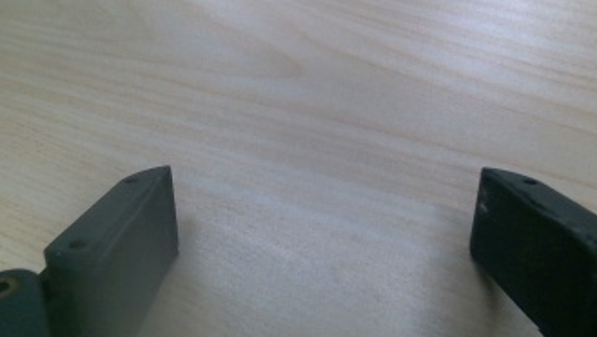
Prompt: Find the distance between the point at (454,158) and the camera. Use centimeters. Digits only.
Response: 12.6

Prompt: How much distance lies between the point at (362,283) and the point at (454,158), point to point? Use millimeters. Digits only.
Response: 51

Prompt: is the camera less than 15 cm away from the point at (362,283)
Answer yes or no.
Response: Yes

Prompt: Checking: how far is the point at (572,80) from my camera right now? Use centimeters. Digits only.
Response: 14.2

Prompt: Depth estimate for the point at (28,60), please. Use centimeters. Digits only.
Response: 14.0

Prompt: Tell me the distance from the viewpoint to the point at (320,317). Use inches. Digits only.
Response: 4.1

